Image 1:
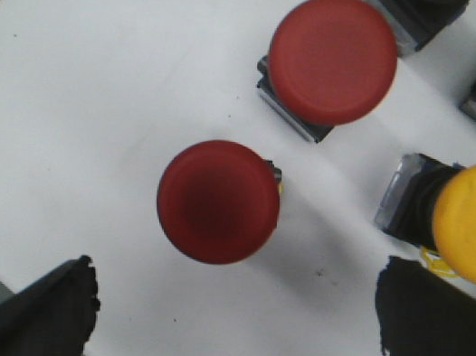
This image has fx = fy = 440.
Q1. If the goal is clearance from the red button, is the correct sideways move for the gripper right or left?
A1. Left

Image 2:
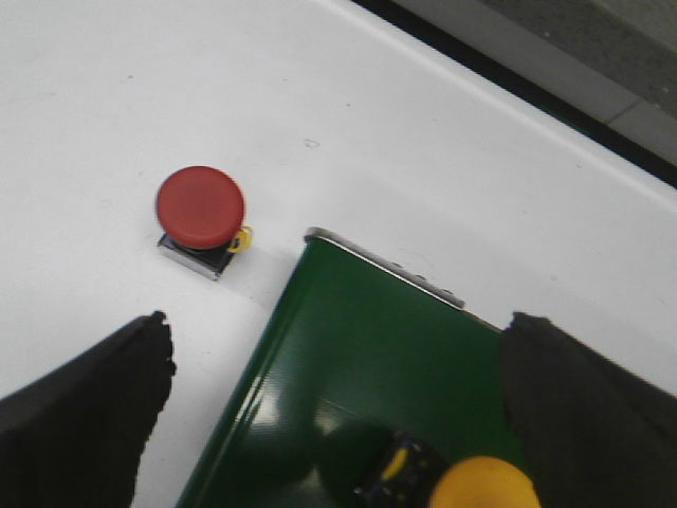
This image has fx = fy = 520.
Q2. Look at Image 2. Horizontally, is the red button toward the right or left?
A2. Left

